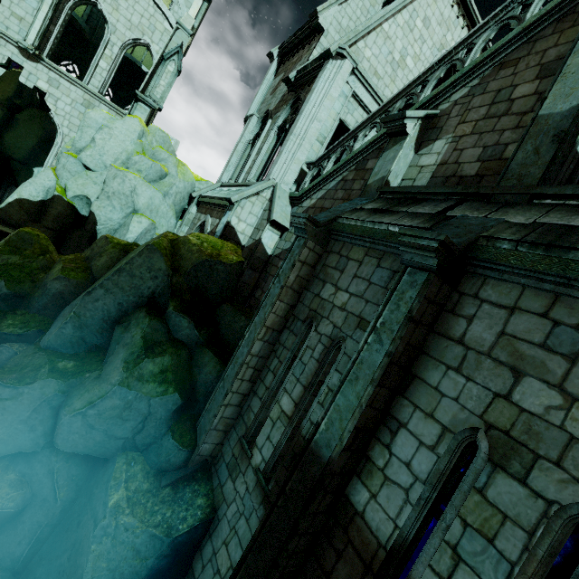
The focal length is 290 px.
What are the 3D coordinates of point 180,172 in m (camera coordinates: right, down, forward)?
(-5.87, -6.30, 15.58)

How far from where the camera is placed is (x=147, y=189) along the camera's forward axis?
14375 mm

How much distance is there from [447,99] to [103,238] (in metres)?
10.2

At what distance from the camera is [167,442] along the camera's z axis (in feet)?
21.3

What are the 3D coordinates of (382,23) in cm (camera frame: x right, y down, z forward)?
(361, -1033, 1126)

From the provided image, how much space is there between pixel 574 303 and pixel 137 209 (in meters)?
15.9

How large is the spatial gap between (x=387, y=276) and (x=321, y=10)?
1477cm

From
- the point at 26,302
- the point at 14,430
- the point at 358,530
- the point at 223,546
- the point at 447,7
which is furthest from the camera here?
the point at 447,7

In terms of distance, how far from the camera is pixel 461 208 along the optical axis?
15.9 feet

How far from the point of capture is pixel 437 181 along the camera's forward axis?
6.25 metres

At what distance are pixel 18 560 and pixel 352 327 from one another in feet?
26.1

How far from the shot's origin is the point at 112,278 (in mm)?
7160

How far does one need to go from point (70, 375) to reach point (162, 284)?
2774mm

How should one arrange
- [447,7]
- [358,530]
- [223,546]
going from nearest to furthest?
1. [358,530]
2. [223,546]
3. [447,7]

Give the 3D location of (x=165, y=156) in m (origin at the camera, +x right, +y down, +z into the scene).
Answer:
(-6.69, -7.13, 15.57)

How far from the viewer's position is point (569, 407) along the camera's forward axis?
2811 millimetres

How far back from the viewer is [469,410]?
134 inches

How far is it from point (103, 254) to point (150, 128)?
11290 millimetres

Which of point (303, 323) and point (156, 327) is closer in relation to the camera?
point (303, 323)

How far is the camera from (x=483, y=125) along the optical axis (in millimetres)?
5918

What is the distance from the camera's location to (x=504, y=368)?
332 cm

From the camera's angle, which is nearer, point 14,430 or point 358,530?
point 358,530

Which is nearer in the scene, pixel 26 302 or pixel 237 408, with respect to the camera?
pixel 237 408
